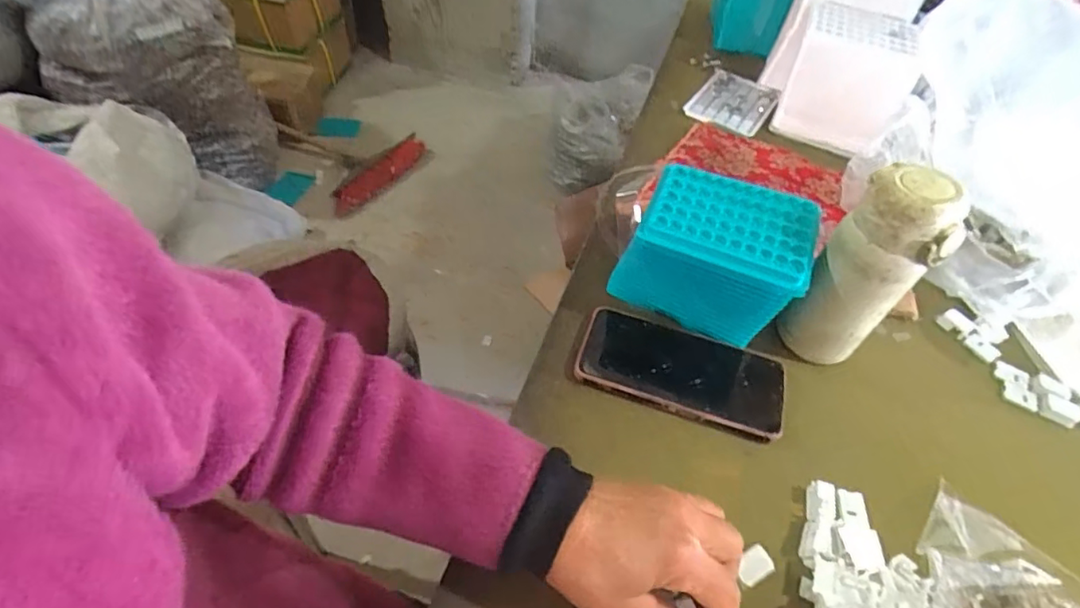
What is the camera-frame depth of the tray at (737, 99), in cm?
75.3
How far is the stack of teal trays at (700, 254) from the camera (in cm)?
48.0
